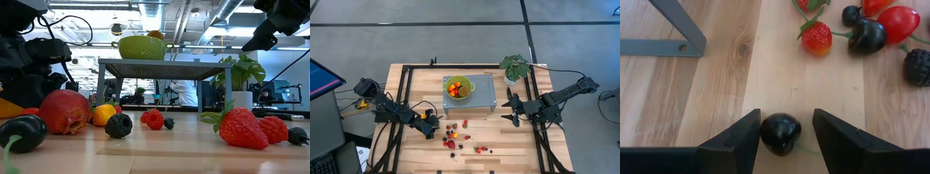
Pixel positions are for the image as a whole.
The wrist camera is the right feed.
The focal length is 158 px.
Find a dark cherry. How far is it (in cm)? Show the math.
Location: (780, 134)
Endpoints: (769, 150), (788, 114)
Size in the image = √((788 - 769)² + (150 - 114)²) = 41 px
Actual size ≈ 2.4 cm
Distance = focal length × actual size / size in the image = 158 × 2.4 / 41 = 9.2 cm
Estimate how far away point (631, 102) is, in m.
0.120
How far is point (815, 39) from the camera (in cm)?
11.0
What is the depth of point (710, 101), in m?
0.117
